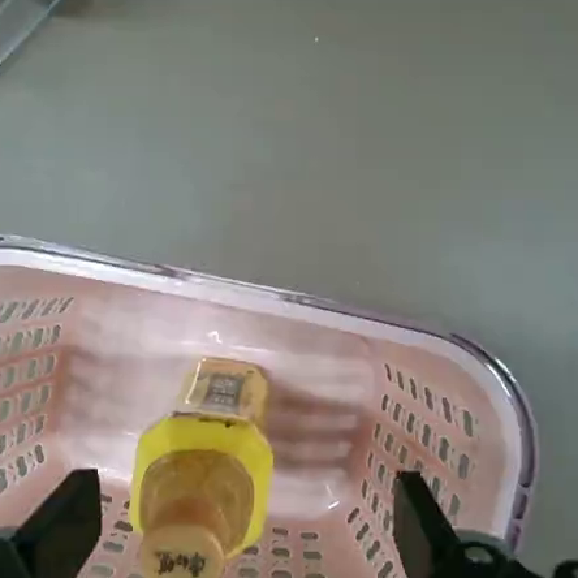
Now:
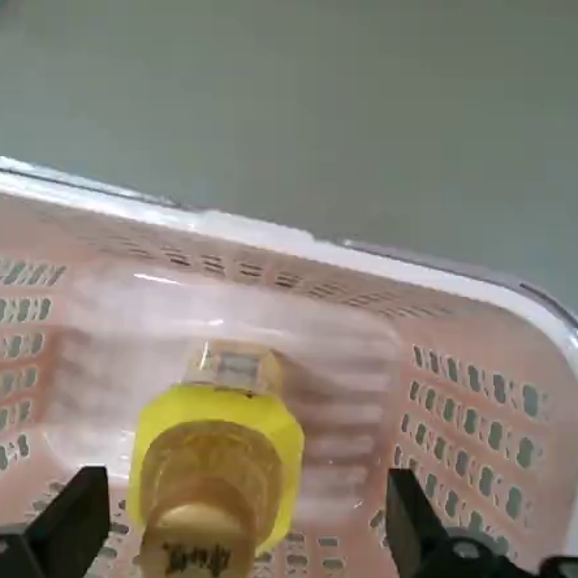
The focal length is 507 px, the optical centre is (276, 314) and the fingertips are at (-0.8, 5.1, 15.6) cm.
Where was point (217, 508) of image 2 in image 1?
[198, 523]
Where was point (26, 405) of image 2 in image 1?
[41, 418]
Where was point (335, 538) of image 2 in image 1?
[315, 532]
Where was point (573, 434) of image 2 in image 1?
[496, 454]
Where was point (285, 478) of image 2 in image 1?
[256, 494]
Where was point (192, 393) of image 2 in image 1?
[179, 424]
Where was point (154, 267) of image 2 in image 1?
[151, 296]
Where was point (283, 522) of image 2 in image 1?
[255, 529]
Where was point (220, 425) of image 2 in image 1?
[202, 452]
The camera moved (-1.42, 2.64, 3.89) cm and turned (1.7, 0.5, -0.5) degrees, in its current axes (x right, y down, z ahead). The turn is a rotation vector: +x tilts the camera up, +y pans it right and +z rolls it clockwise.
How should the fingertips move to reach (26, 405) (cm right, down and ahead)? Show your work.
Match in image 1: (41, 418)
Lens distortion: small
With the camera's turn undone = (41, 418) rotated by (-1.7, -0.5, 0.5) degrees = (33, 432)
Parallax in y = 432 - 405 = 27 px
Pixels from centre = 432 - 314 = 118 px
Depth = (focal length · move down - pixels from centre · move ahead) / parallax = (507 · 2.64 - 118 · 3.89) / 27 = (1338.48 - 459.02) / 27 = 879.46 / 27 = 32.6 cm
Right of the camera = (x - centre x) · depth / focal length = (26 - 276) · 32.6 / 507 = -16.1 cm
Down from the camera = (y - centre y) · depth / focal length = (405 - 314) · 32.6 / 507 = 5.9 cm
Offset = (right, down, depth) - fingertips = (-16.1, 5.9, 32.6) - (-0.8, 5.1, 15.6) = (-15.3, 0.8, 17.0) cm
Between the fingers? no
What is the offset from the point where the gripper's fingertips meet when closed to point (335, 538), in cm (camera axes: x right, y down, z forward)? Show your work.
Match in image 1: (315, 532)
Lens distortion: small
With the camera's turn undone = (315, 532) rotated by (-1.7, -0.5, 0.5) degrees = (309, 550)
Parallax in x = 309 - 335 = -26 px
Pixels from centre = 309 - 276 = 33 px
Depth = (focal length · move right - pixels from centre · move ahead) / parallax = (507 · (-1.42) - 33 · 3.89) / (-26) = (-719.94 - 128.37) / (-26) = -848.31 / (-26) = 32.6 cm
Right of the camera = (x - centre x) · depth / focal length = (335 - 276) · 32.6 / 507 = 3.8 cm
Down from the camera = (y - centre y) · depth / focal length = (538 - 314) · 32.6 / 507 = 14.4 cm
Offset = (right, down, depth) - fingertips = (3.8, 14.4, 32.6) - (-0.8, 5.1, 15.6) = (4.6, 9.3, 17.0) cm
Between the fingers? no
